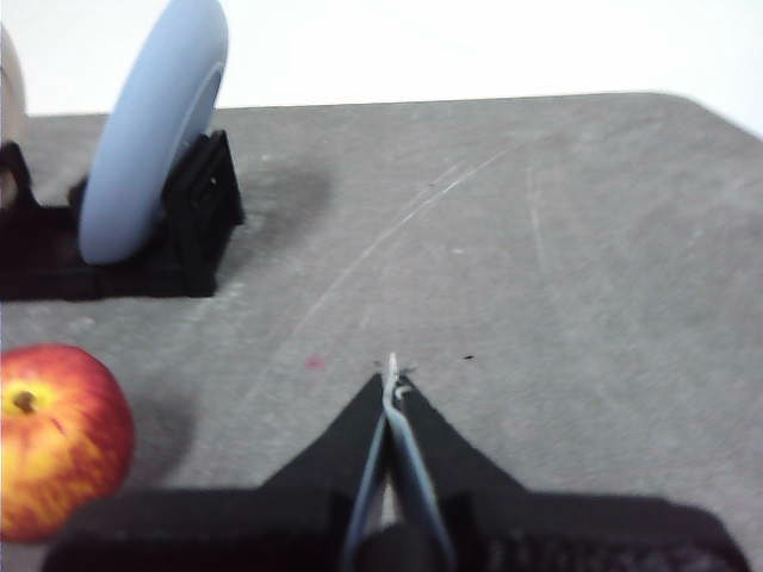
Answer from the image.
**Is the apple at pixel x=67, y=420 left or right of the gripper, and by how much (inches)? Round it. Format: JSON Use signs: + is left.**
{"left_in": 5}

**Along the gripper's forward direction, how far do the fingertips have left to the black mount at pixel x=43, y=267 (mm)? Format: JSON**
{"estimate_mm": 261}

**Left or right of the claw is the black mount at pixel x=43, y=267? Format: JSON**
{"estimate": "left"}

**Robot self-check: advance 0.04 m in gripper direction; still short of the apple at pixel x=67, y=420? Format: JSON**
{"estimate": true}

